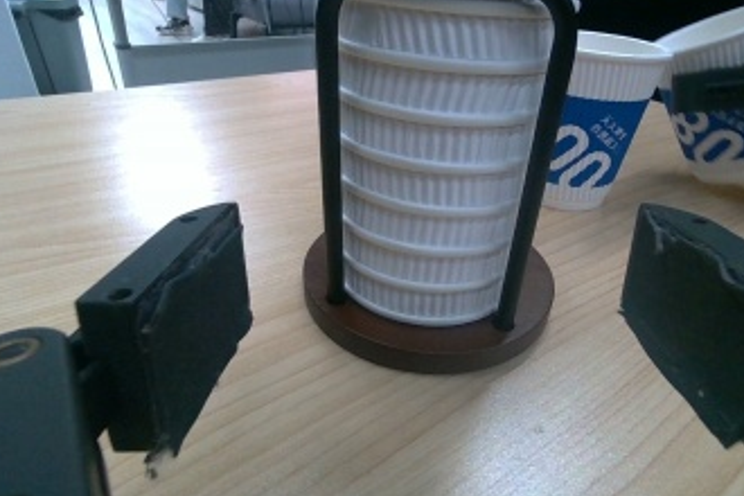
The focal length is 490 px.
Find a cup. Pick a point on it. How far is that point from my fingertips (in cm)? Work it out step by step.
Where the fingertips would meet: at (427, 215), depth ≈ 10.8 cm
Cup: at (618, 66), depth ≈ 23.8 cm
Forward = object depth - fingertip depth = 23.8 - 10.8 = 13.0 cm
Right of the fingertips ≈ 10.0 cm
Down from the fingertips ≈ -7.9 cm
Total distance = √(forward² + right² + down²) = √(13.0² + 10.0² + (-7.9)²) = 18.2 cm
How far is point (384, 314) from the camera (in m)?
0.18
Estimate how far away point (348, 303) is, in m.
0.19
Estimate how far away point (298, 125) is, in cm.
38.9
